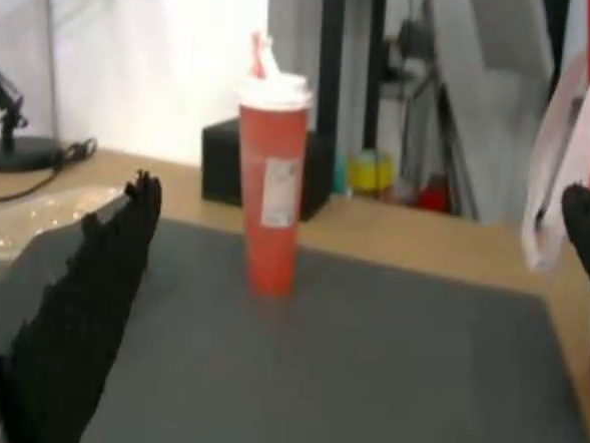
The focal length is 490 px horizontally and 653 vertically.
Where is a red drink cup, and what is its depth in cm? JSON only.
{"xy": [276, 103], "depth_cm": 51.1}
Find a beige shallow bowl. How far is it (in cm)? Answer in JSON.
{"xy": [9, 227], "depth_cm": 53.1}
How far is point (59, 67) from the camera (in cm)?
110.4
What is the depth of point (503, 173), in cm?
303.8
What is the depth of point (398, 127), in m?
2.030
